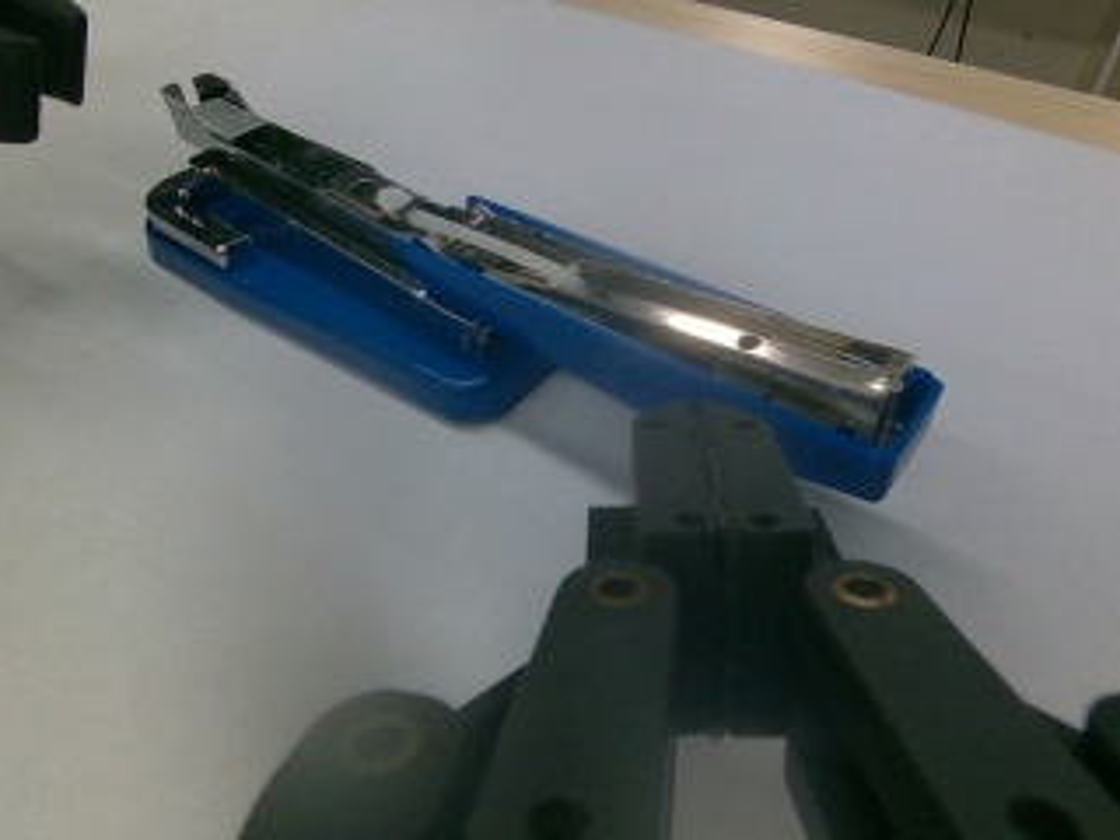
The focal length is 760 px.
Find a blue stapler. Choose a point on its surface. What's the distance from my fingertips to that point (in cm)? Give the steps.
Where the fingertips would meet: pixel (685, 463), depth ≈ 11.2 cm
Blue stapler: pixel (460, 302), depth ≈ 16.5 cm
Ahead = object depth − fingertip depth = 16.5 − 11.2 = 5.3 cm
Right of the fingertips ≈ -4.4 cm
Down from the fingertips ≈ -3.2 cm
Distance = √(ahead² + right² + down²) = √(5.3² + (-4.4)² + (-3.2)²) = 7.6 cm
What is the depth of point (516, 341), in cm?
16.2
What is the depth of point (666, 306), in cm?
14.4
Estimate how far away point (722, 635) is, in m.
0.071
